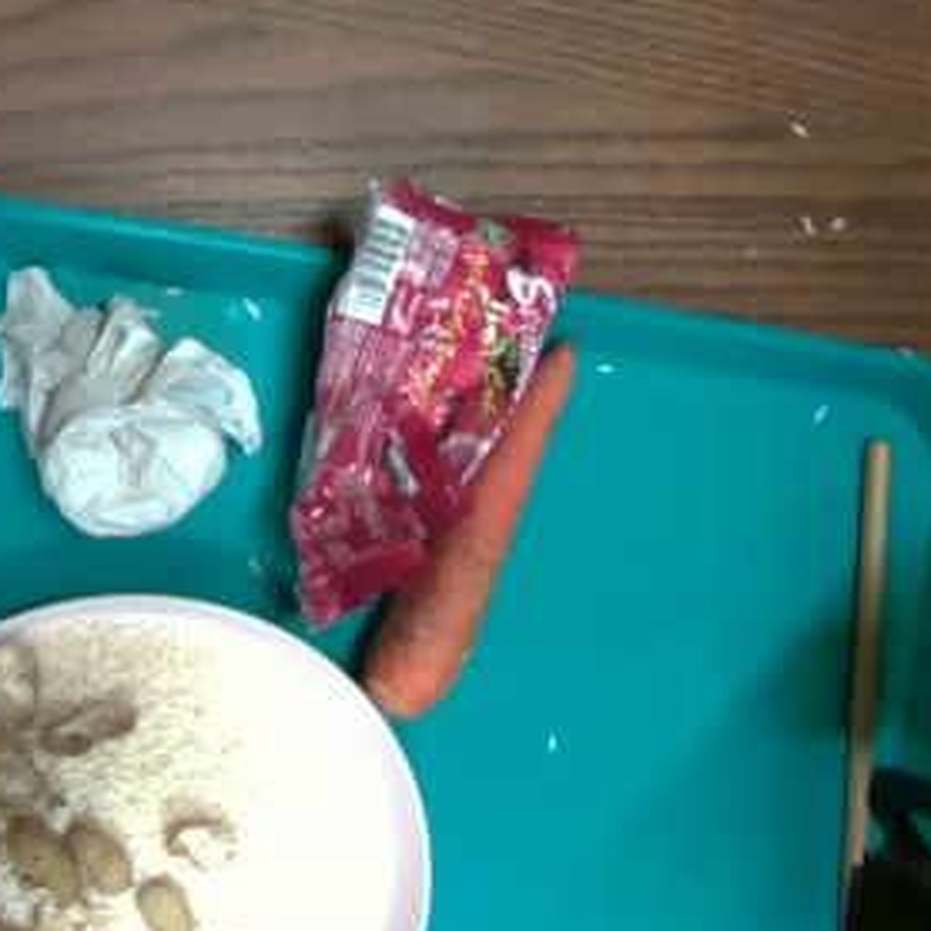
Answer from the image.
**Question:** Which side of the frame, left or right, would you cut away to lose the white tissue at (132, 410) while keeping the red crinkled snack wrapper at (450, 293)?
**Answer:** Left.

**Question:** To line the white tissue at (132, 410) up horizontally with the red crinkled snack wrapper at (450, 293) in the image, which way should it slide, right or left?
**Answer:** Right.

